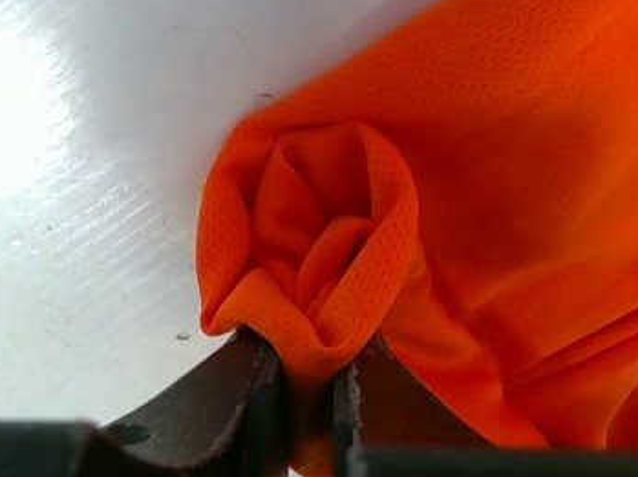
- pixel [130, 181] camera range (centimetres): 13.5
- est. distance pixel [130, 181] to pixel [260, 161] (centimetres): 2.5
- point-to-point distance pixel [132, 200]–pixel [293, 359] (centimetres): 5.2
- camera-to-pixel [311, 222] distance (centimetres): 13.6
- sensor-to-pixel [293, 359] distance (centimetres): 10.5
